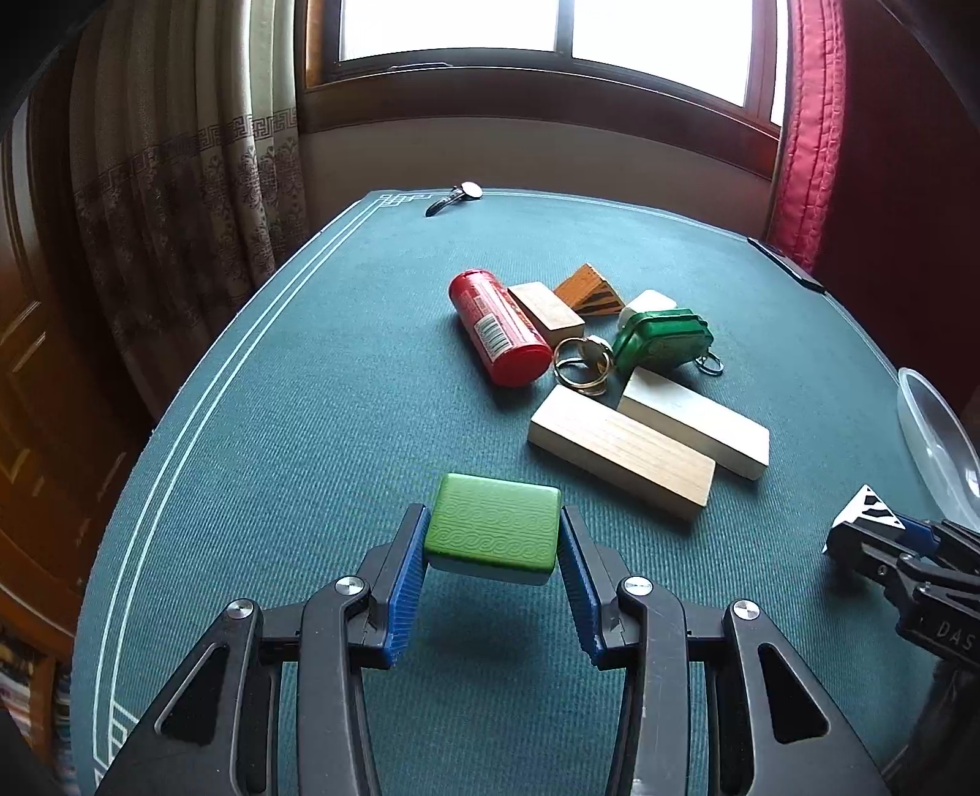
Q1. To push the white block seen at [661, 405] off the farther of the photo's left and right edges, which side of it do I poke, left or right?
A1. Right.

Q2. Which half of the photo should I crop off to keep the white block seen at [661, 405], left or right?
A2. Left.

